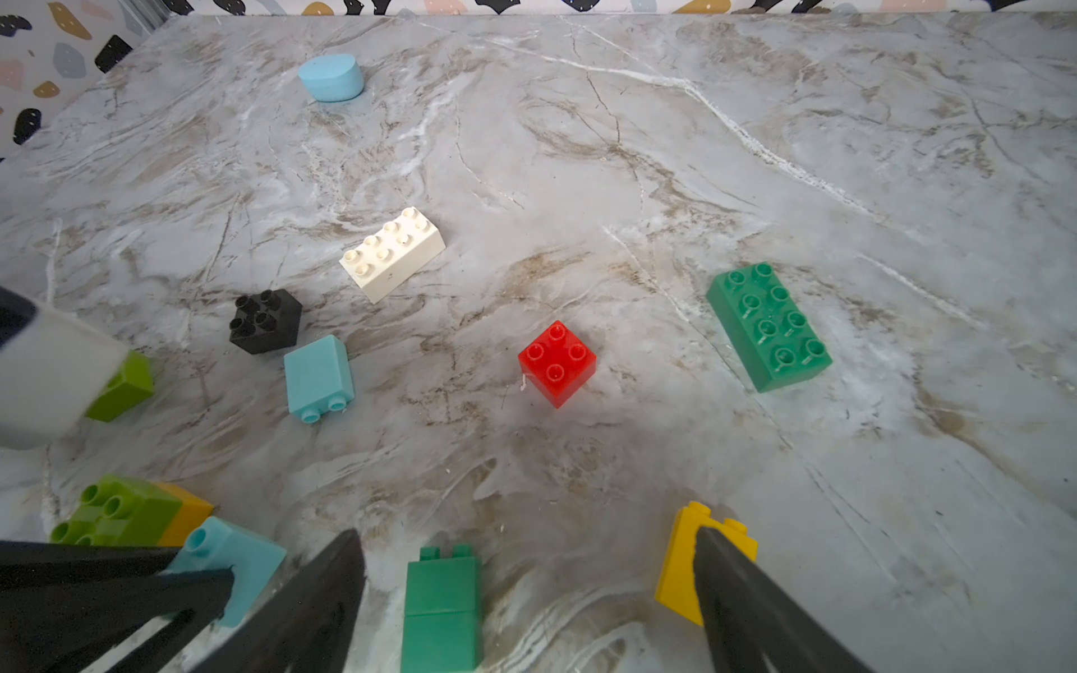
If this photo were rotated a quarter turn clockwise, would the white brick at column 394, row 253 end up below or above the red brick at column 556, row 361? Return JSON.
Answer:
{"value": "above"}
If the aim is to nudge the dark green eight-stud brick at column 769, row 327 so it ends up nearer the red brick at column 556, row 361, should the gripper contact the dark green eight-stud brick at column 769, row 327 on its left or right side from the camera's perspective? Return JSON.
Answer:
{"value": "right"}
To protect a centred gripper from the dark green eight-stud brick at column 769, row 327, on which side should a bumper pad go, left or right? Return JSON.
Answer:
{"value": "right"}
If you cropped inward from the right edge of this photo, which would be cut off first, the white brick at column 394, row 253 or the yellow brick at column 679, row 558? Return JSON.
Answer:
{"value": "the yellow brick"}
